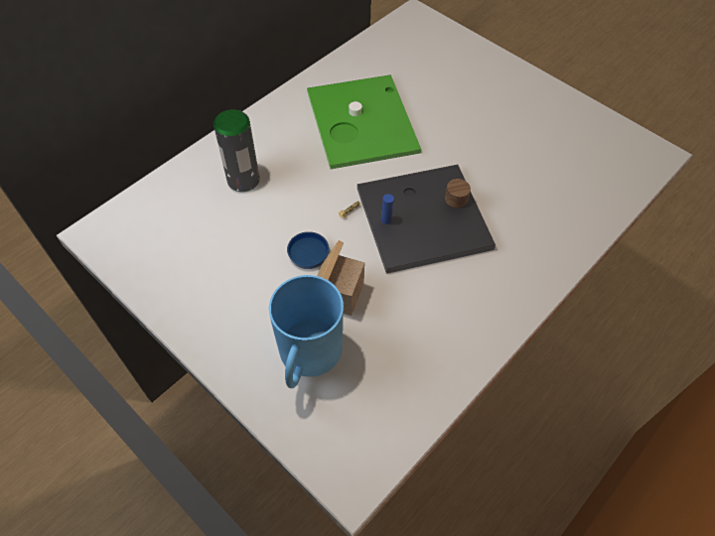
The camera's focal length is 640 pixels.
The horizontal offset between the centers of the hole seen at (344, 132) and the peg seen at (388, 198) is 20.1 cm.
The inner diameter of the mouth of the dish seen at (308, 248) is 5.8 cm.
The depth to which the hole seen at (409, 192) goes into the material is 0.4 cm.
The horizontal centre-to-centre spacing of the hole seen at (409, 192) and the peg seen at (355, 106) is 20.3 cm.
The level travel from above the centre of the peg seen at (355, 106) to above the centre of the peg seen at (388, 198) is 24.4 cm.
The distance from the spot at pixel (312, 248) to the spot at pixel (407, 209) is 16.2 cm.
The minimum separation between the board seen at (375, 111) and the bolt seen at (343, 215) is 8.1 cm.
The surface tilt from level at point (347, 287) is 0°.
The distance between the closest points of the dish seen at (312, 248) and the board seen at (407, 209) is 7.2 cm.
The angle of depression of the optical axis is 57°.
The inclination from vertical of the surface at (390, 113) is 90°.
